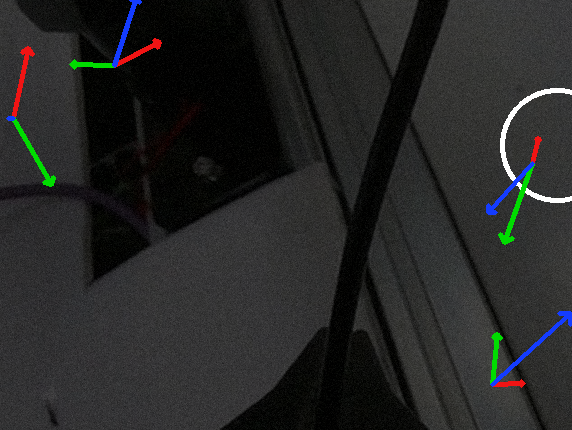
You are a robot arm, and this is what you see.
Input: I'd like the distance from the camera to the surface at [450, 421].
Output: 23.0 centimetres
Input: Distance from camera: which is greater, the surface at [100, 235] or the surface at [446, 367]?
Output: the surface at [100, 235]
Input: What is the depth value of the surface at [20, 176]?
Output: 42.0 centimetres
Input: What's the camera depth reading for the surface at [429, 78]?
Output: 31.3 centimetres
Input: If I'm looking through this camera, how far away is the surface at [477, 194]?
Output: 27.0 centimetres
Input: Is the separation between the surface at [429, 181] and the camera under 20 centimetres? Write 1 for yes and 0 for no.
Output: 0
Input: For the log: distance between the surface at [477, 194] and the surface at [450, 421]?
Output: 8.9 centimetres
